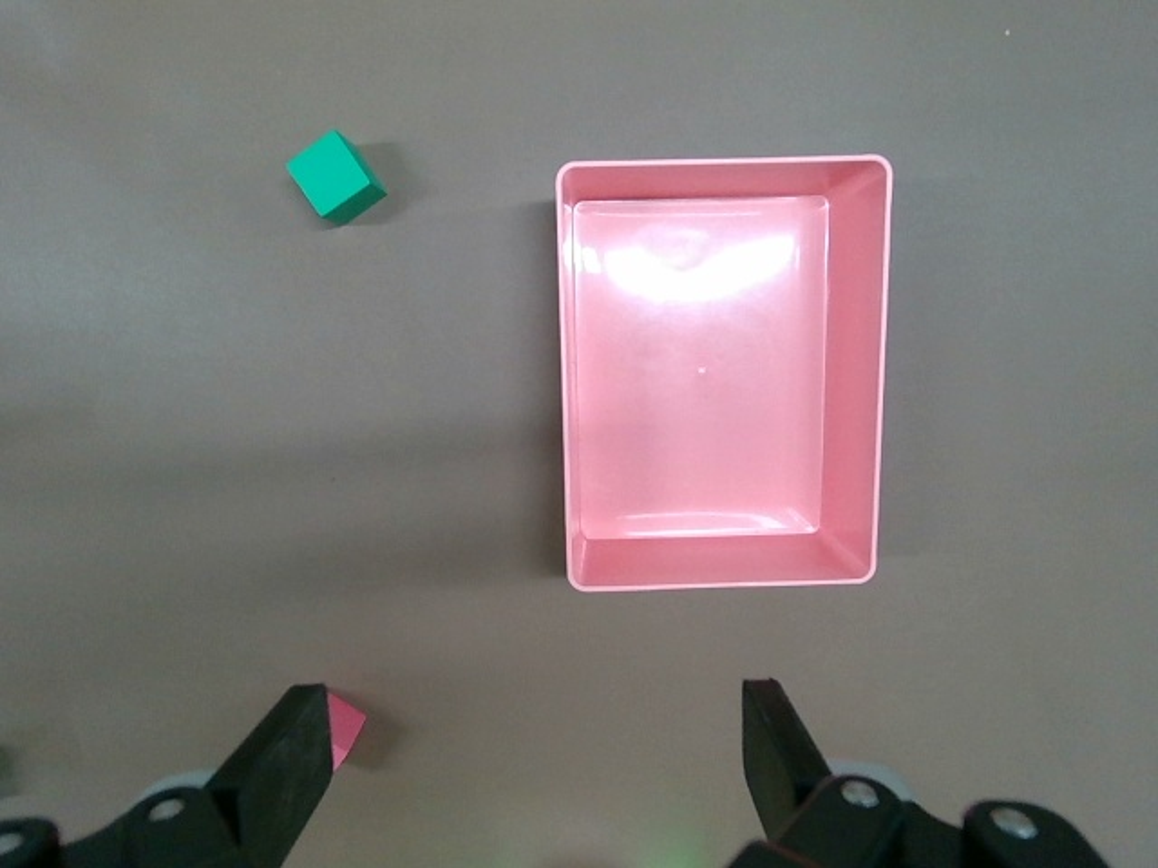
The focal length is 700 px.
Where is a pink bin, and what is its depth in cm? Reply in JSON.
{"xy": [726, 281], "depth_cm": 60.5}
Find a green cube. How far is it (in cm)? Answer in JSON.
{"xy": [332, 172], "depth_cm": 54.4}
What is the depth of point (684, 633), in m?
0.66
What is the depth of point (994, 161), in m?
0.59
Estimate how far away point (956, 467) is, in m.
0.63
